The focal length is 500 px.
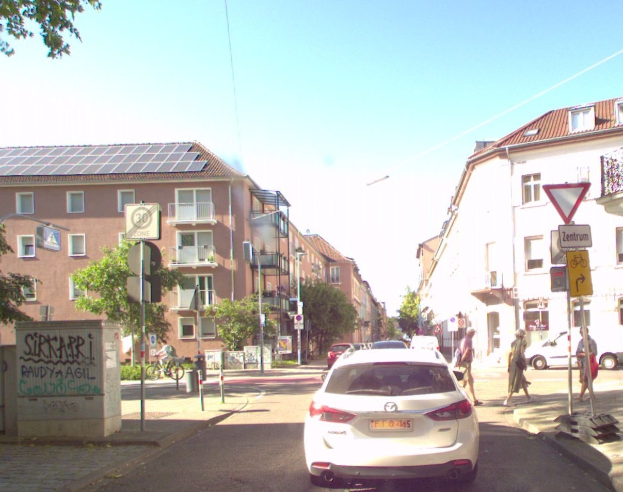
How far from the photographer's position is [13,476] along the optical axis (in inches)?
249

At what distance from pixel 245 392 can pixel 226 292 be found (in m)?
19.5

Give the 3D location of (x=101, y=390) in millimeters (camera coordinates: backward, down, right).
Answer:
(-8510, 2345, -3297)

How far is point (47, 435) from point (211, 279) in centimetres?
2597

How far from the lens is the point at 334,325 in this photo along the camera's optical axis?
42.3 m

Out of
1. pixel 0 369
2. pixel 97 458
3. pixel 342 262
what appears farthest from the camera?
pixel 342 262

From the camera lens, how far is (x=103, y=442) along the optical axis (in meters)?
8.01

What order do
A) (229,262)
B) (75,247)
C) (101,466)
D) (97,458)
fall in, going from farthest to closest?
(75,247) → (229,262) → (97,458) → (101,466)

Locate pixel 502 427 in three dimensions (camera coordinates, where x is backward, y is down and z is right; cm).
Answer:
(-786, 305, 330)

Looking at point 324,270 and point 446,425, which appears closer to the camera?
point 446,425

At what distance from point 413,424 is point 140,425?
6595 millimetres

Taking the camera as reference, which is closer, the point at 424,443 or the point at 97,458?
the point at 424,443

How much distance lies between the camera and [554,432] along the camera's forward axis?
21.7ft

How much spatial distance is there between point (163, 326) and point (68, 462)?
25709 millimetres

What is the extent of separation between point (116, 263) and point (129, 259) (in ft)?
2.63

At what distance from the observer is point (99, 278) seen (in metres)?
24.9

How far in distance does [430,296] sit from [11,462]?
7134 centimetres

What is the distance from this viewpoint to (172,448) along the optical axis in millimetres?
7842

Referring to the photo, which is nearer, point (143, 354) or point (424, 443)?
point (424, 443)

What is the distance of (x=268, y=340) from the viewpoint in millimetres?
34247

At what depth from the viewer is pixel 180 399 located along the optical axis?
13.7 m

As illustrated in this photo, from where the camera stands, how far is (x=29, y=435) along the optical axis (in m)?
8.58

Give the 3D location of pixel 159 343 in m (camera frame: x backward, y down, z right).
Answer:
(-30.60, 5.76, -8.54)
